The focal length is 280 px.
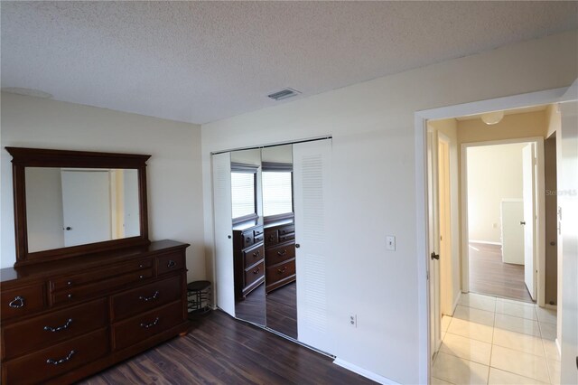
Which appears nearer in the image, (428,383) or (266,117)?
(428,383)

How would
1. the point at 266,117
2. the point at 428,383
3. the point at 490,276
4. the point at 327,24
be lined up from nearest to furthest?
the point at 327,24 → the point at 428,383 → the point at 266,117 → the point at 490,276

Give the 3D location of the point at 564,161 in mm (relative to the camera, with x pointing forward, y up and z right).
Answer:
(1425, 160, 1414)

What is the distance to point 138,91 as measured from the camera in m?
2.38

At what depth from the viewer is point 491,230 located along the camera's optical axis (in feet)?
22.1

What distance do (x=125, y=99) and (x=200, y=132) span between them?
1160 millimetres

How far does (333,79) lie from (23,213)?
9.24ft

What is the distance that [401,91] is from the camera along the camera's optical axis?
6.78 feet

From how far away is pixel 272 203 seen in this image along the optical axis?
9.56 ft

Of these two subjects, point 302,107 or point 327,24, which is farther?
point 302,107

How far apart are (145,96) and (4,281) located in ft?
5.68

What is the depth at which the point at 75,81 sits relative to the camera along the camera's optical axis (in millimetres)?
2123

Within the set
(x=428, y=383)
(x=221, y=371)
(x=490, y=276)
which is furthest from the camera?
(x=490, y=276)

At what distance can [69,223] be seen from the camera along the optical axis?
261 cm

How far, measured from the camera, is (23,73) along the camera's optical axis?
1938 millimetres

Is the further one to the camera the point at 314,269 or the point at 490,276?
the point at 490,276

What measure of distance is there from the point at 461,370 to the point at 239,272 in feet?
7.60

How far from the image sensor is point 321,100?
2.50m

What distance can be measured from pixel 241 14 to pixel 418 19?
0.89 m

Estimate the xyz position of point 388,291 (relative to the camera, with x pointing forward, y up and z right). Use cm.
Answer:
(215, -77, 77)

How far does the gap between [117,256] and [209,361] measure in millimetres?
1279

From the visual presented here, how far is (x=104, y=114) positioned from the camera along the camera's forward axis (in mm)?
2836

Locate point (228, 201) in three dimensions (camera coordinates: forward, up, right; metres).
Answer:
(3.37, -0.10, -0.74)
